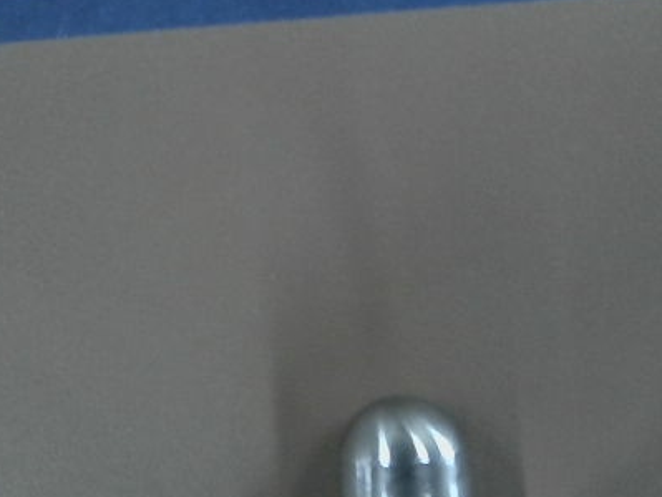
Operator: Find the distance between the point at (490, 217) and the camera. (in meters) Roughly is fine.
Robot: 0.16
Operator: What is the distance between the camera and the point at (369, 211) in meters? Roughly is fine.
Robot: 0.16
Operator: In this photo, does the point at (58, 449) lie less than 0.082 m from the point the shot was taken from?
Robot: No.
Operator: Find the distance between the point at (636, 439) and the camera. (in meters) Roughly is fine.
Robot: 0.16
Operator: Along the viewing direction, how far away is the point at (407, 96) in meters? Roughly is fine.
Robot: 0.16
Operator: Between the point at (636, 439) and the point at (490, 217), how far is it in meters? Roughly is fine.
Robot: 0.06
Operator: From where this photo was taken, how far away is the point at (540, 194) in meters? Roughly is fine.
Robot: 0.16
